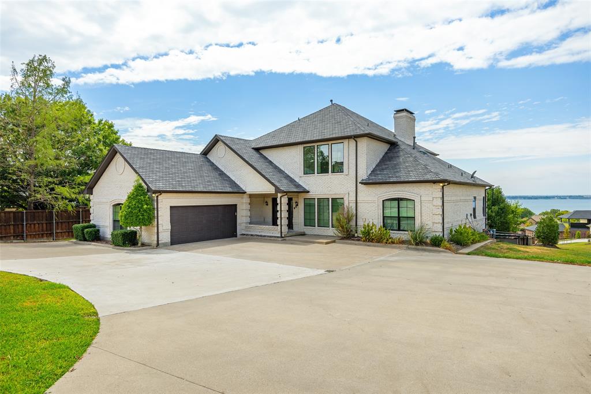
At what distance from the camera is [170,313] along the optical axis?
6.73m

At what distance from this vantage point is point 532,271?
36.7ft

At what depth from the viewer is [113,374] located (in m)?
4.33

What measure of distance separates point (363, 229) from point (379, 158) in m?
4.68

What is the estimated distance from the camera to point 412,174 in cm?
1762

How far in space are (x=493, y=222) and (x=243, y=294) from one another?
30983 millimetres

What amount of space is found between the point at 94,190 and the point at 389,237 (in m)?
16.7

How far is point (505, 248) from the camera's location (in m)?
17.4

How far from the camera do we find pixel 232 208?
20766 mm

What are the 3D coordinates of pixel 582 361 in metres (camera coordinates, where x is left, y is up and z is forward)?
(-3.79, -2.16, 4.69)

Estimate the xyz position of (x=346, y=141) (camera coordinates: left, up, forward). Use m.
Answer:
(-2.79, 3.05, 19.67)

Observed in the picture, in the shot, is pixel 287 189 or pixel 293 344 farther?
pixel 287 189

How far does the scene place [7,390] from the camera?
12.8 feet

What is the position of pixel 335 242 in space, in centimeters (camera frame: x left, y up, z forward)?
(-204, -234, 1812)

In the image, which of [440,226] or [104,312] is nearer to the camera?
[104,312]

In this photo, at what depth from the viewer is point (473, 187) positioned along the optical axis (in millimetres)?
22406

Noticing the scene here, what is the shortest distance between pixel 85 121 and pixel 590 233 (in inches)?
3005

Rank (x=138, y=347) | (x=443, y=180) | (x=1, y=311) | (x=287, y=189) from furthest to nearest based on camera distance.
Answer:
(x=287, y=189)
(x=443, y=180)
(x=1, y=311)
(x=138, y=347)

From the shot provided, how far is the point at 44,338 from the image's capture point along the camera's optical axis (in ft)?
17.4

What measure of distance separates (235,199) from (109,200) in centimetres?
675

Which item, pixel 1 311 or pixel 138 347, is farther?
pixel 1 311

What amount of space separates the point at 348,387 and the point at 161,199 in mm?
14931

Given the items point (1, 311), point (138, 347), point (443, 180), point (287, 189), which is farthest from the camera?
point (287, 189)
